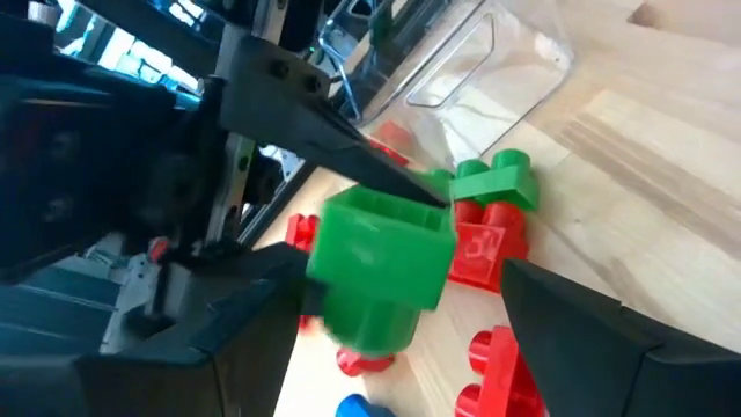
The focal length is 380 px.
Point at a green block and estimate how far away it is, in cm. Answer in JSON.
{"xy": [503, 184], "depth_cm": 25.2}
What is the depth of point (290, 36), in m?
0.163
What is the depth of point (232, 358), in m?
0.061
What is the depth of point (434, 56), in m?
0.449
